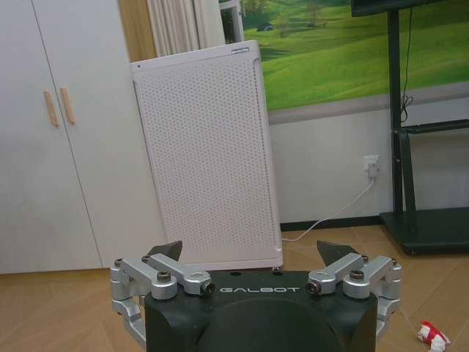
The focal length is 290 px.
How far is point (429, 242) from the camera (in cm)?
130.8
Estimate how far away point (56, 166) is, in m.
1.422
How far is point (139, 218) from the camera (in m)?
1.425
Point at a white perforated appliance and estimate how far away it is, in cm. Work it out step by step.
Pixel: (201, 98)
Opposite edges: (152, 172), (270, 152)
Span in pixels = sqrt((270 - 152)^2 + (172 - 152)^2) = 120 px
Actual span ≈ 54.2 cm
Depth = focal length * actual span / span in pixels = 290 * 54.2 / 120 = 131.0 cm
